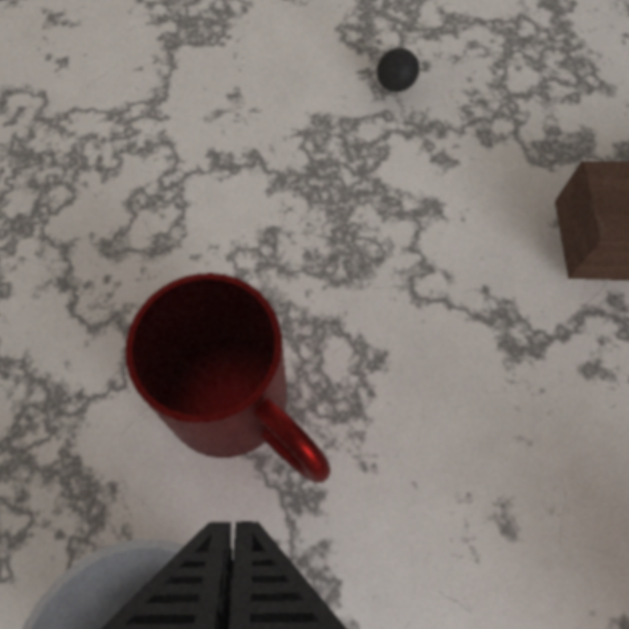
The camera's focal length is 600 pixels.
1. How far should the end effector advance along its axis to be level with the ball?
24.5 cm
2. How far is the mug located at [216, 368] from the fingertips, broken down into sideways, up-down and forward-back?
left by 1.6 cm, up by 0.8 cm and forward by 17.8 cm
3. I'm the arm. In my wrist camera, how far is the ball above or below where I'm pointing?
up by 18.2 cm
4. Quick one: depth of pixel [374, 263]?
34.1 cm
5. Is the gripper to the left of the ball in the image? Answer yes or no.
yes
